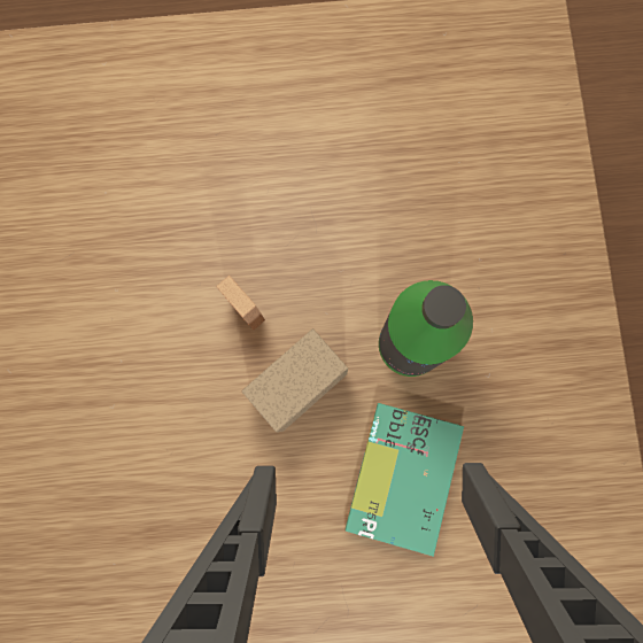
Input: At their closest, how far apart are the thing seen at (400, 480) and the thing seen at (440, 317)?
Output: about 3 cm
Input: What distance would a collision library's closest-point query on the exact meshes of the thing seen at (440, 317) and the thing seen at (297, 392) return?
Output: about 4 cm
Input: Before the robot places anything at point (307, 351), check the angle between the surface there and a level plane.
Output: about 0 deg
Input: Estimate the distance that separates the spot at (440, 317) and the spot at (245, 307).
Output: about 21 cm
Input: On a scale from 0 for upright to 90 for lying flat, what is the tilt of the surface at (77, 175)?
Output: about 90 deg
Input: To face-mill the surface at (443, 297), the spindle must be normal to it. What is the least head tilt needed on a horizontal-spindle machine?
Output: about 90 deg
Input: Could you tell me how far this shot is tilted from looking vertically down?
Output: about 10 deg
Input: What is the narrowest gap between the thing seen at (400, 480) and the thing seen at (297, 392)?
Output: about 4 cm
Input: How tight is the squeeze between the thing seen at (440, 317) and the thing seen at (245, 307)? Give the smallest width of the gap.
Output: about 12 cm
